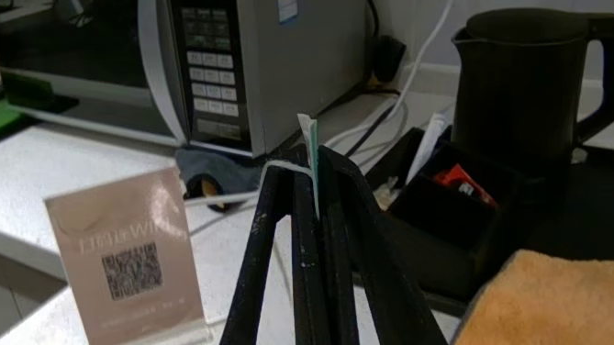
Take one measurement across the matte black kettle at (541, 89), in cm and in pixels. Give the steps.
Actual span ≈ 17.4 cm
Opposite edges: (541, 9), (541, 177)
Apparent span = 177 − 9 = 168 px
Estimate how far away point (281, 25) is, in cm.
70.0
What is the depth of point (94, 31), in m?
0.769
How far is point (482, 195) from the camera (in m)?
0.593
